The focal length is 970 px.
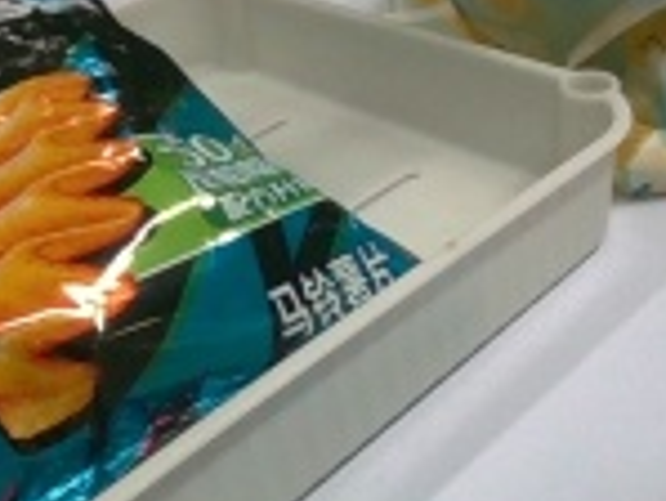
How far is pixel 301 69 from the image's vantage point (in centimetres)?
36.8

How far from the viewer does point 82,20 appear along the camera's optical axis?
257mm

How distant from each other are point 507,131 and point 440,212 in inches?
1.31

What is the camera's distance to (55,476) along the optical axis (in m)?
0.20

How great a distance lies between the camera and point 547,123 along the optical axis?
0.29m

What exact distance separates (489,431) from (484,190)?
0.323 ft

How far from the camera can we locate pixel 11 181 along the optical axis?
0.696ft

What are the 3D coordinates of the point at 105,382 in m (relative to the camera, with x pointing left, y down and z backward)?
(0.046, 0.027, -0.197)

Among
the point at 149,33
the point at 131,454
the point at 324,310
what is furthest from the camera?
the point at 149,33

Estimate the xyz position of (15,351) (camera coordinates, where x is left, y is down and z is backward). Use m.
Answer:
(0.062, 0.020, -0.190)

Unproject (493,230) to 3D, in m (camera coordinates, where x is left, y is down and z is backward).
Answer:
(-0.039, -0.005, -0.235)

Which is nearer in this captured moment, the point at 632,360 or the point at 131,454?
the point at 131,454

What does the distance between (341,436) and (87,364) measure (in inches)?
2.40

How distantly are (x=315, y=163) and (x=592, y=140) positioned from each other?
0.10 meters

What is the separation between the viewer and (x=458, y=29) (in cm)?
35.4

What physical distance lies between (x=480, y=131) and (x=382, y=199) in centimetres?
3.8

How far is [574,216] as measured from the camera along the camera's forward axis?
0.864ft

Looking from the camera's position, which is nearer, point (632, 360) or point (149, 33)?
point (632, 360)

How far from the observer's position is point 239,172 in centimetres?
23.1

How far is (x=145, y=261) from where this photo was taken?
0.675 feet

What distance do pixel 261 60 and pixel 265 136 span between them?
4.4cm

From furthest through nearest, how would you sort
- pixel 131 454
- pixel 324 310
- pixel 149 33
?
pixel 149 33 > pixel 324 310 > pixel 131 454

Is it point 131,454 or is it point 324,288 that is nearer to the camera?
point 131,454
